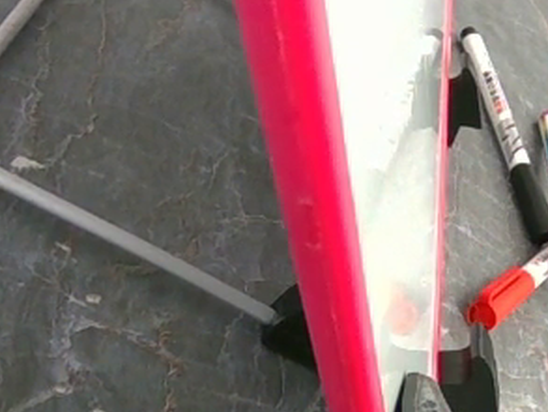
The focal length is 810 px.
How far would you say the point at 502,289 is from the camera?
289mm

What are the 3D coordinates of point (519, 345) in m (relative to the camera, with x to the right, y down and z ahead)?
(0.091, 0.052, 0.290)

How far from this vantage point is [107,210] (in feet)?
0.751

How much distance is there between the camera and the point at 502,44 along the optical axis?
0.467m

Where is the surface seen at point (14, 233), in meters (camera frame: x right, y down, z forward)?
(-0.062, 0.007, 0.208)

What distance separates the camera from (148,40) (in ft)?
0.939

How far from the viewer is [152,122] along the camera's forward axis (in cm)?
26.1

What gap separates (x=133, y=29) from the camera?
28.5 cm

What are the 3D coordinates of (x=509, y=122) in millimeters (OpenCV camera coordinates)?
(113, -40, 383)

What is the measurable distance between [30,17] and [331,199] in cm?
21.1

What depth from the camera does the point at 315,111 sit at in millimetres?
64

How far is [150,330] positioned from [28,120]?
0.069 metres

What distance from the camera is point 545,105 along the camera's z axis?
0.446 metres

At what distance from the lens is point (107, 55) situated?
269 millimetres

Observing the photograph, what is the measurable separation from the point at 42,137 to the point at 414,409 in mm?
152

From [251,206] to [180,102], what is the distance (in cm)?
4.3
